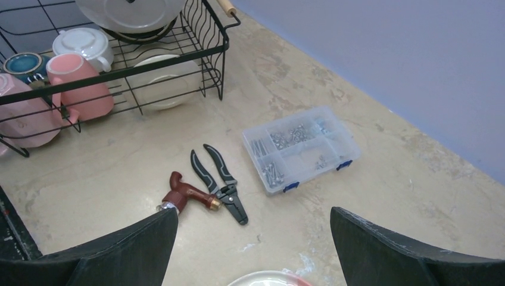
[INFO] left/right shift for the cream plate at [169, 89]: 16 cm to the left.
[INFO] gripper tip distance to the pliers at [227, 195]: 33 cm.
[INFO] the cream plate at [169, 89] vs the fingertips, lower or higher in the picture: Higher.
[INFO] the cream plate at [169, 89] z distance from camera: 49 cm.
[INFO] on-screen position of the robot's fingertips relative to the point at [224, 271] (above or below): Above.
